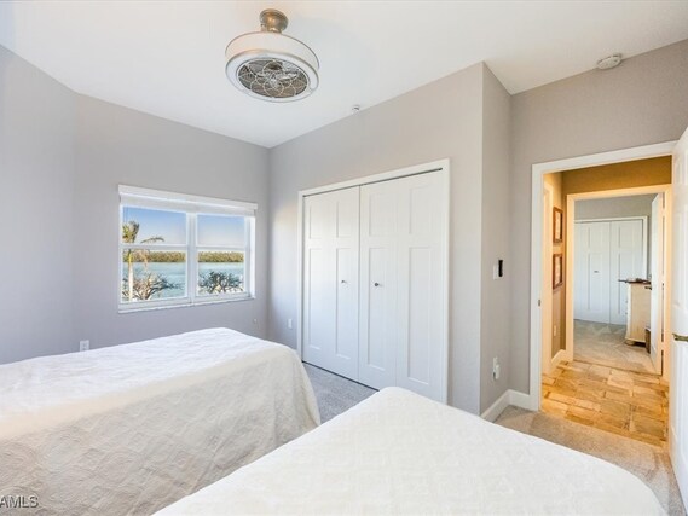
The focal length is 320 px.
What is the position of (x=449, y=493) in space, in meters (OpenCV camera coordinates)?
(0.28, 0.63, 0.86)

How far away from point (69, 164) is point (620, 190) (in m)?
5.21

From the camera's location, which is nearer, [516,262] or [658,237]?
[516,262]

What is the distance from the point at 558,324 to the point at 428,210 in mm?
2456

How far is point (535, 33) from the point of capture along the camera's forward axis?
200 centimetres

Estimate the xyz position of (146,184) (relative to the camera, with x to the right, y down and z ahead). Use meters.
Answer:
(-1.94, -0.72, 3.11)

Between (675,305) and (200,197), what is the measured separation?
13.1 feet

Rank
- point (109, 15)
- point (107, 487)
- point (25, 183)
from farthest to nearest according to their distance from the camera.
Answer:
point (25, 183)
point (109, 15)
point (107, 487)

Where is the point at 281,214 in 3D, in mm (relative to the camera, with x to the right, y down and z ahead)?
(-788, -543, 3978)

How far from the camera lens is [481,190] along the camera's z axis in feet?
7.58

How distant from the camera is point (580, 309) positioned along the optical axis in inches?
246

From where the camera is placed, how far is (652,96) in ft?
7.06

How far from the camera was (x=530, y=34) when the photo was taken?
2.01m

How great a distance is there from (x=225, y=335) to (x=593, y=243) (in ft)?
22.4

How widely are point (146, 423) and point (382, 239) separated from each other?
2.15 meters

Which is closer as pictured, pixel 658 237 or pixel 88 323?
pixel 88 323

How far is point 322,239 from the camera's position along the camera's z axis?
3502 mm

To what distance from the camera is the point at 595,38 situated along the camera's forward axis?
6.65 feet

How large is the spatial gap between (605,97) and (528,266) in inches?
52.0

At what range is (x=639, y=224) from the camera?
5648mm

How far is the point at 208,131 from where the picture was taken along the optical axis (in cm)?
354

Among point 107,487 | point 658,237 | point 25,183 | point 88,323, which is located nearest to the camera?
point 107,487

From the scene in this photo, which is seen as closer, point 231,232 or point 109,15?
point 109,15
